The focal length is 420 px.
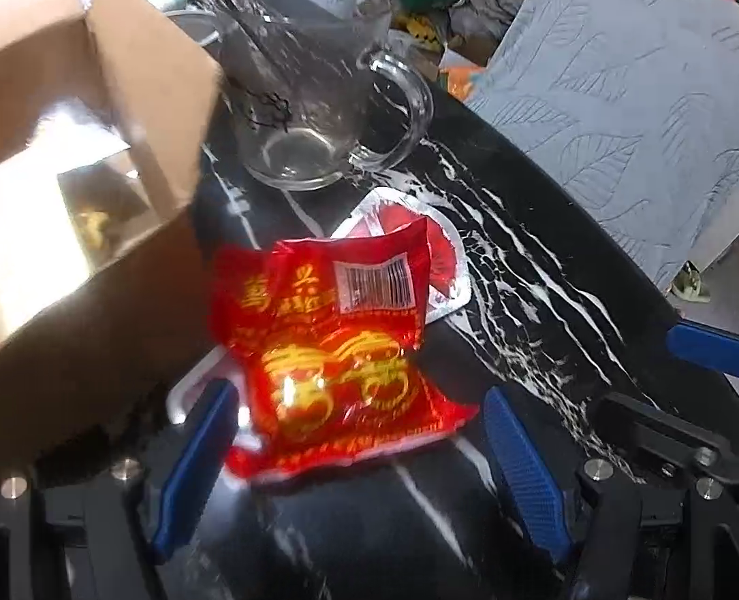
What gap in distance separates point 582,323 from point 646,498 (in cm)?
16.1

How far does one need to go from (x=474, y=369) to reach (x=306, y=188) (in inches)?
5.29

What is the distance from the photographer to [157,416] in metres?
0.16

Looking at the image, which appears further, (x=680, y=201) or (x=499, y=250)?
(x=680, y=201)

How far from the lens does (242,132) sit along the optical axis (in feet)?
0.66

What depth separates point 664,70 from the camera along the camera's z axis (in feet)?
1.25

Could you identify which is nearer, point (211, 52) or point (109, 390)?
point (109, 390)

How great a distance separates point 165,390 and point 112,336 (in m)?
0.06

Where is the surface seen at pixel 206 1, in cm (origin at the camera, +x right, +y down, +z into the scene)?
(-20.1, -36.7, 38.9)

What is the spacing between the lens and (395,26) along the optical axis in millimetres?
1770

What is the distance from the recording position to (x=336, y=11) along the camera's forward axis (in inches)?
7.22

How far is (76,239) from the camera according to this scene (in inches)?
4.80

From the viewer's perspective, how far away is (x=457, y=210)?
9.56 inches

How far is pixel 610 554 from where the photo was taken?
0.165ft

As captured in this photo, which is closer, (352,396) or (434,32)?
(352,396)

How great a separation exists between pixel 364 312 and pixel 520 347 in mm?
89

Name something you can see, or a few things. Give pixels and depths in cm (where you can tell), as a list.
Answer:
- open cardboard box (20, 101): 19.2 cm
- white-and-red packet (428, 250)
- crumpled red snack packet (333, 359): 14.7 cm
- black marble table (530, 305): 21.4 cm

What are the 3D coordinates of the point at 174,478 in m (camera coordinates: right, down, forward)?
(-0.039, 0.037, 0.073)
